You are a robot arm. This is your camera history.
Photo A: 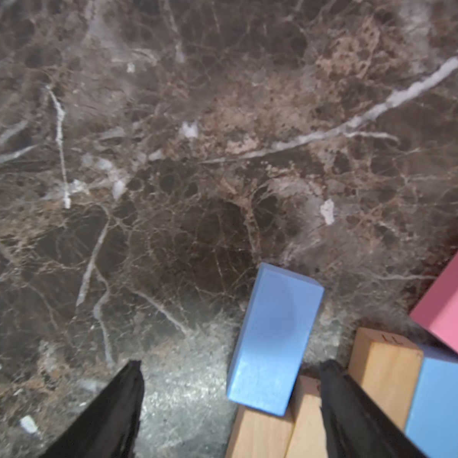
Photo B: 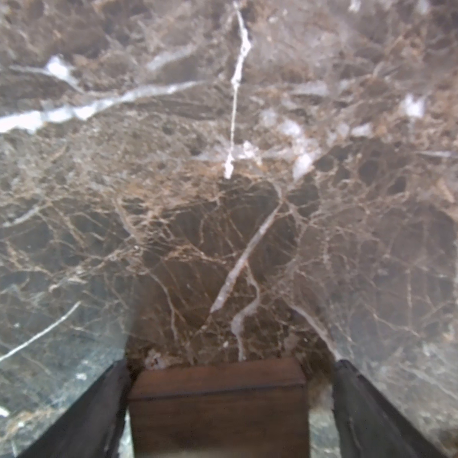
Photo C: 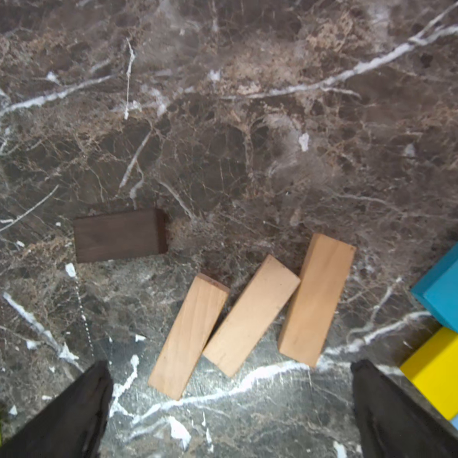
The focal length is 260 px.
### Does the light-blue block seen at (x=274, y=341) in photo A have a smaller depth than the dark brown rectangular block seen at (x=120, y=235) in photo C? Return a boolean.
True

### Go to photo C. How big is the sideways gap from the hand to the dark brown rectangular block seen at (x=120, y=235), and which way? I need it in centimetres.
left: 7.5

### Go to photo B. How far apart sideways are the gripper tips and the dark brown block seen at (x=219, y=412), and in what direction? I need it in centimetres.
left: 0.4

